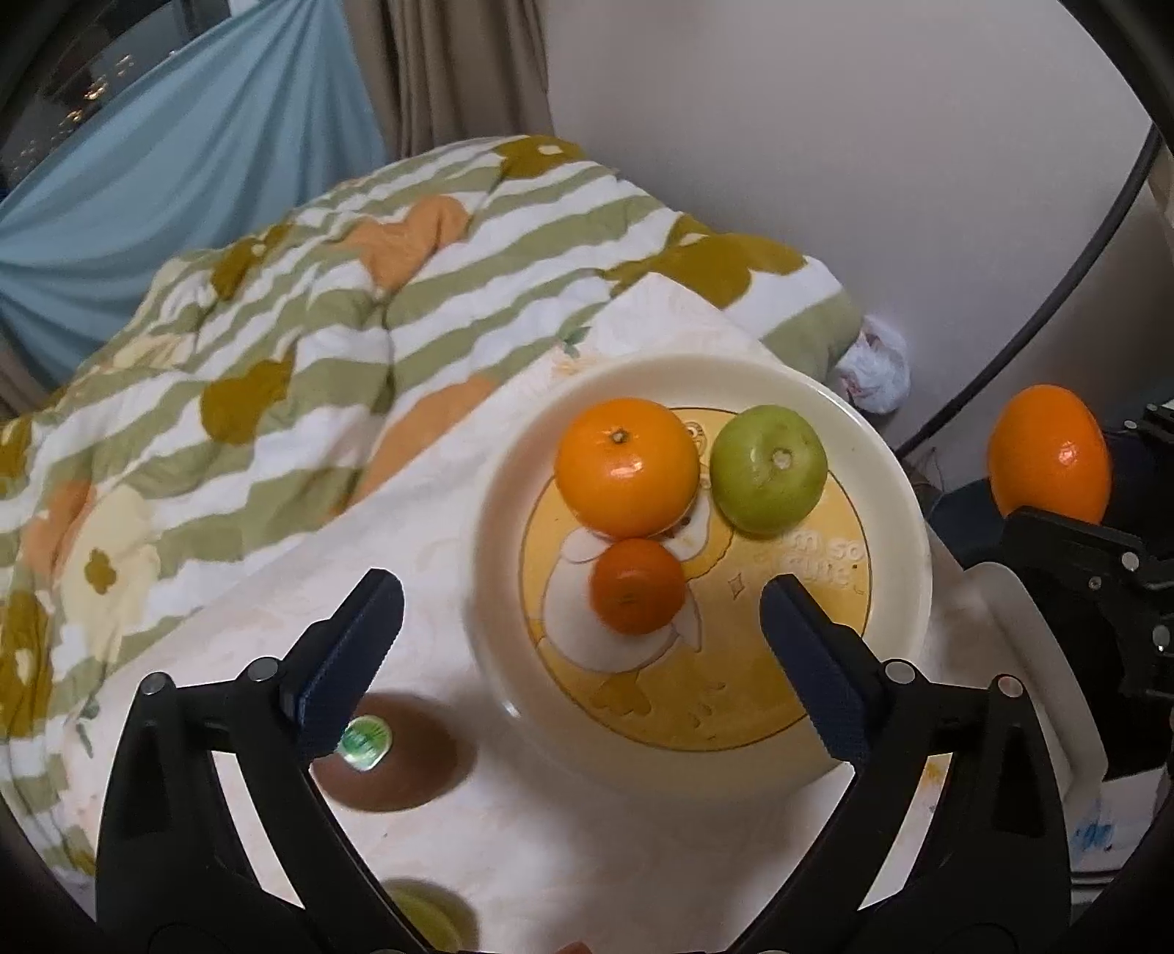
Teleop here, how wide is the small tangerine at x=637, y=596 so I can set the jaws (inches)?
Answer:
1.4
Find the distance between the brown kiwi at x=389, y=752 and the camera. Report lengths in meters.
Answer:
0.122
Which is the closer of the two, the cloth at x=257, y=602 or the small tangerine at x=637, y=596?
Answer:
small tangerine
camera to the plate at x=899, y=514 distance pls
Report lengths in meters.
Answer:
0.168
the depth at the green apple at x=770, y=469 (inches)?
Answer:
6.3
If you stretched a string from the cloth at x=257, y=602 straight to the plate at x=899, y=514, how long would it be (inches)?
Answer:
12.8
